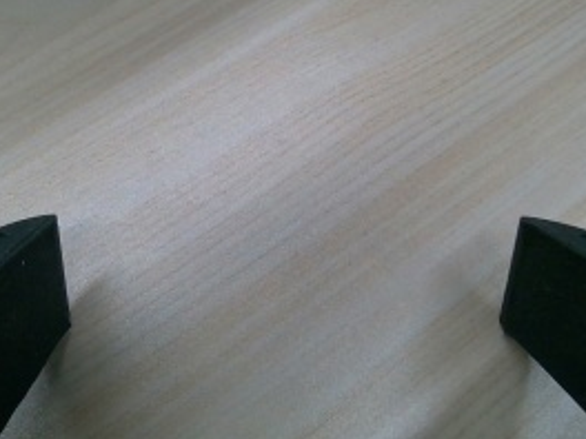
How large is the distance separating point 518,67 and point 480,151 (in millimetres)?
32

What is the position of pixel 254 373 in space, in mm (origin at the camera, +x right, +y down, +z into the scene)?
(-8, 31, 96)

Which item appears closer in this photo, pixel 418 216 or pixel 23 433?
pixel 23 433

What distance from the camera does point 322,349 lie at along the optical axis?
0.100m

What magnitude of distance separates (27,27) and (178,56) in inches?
1.73

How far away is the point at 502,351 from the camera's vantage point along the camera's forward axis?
10.4 centimetres

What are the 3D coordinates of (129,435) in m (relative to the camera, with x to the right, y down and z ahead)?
(-0.031, 0.041, 0.089)

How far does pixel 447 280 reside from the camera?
0.359 ft

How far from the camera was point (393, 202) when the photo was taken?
11.6 cm

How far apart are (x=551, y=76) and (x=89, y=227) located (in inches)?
4.99

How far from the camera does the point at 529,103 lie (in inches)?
5.23

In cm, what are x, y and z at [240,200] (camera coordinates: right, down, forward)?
(-1.2, -0.4, 11.2)

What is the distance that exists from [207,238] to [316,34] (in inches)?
2.68

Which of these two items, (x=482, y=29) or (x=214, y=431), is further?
(x=482, y=29)

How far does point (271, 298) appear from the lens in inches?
4.06

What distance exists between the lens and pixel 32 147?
11.1 centimetres

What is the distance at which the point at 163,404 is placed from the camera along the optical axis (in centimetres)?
9.2

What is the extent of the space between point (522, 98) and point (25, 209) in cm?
12.8

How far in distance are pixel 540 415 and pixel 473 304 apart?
0.024 metres

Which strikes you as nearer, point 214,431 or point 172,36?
point 214,431

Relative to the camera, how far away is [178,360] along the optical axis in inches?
3.76
